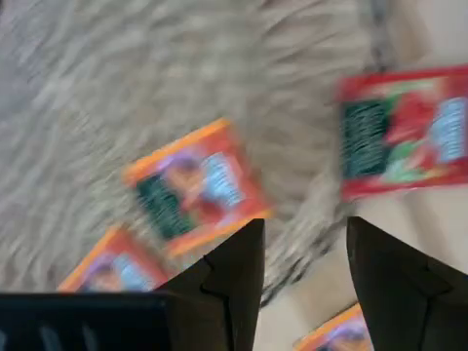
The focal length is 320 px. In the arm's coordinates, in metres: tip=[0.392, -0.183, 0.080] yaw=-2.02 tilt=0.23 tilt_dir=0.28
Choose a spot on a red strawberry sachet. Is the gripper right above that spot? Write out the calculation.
Red strawberry sachet: pixel (409, 108)
Where the gripper would land: (317, 188)
Error right in the image: about 0.048 m
Error up in the image: about 0.044 m
Image right, in the arm's axes = (cos(yaw), sin(yaw)) = (cos(-2.02), sin(-2.02)) = (-0.434, -0.901)
Image up, in the arm's axes = (-sin(yaw), cos(yaw)) = (0.901, -0.434)
Move = error right * image right + error up * image up = 0.048 * (-0.434, -0.901) + 0.044 * (0.901, -0.434) = (0.019, -0.062) m
Goal = tip + move = (0.392, -0.183) + (0.019, -0.062) = (0.411, -0.245) m
Length of the move = sqrt(0.019^2 + (-0.062)^2) = 0.065 m
Lined up (within 0.02 m)? 0.065 >= 0.02, so no
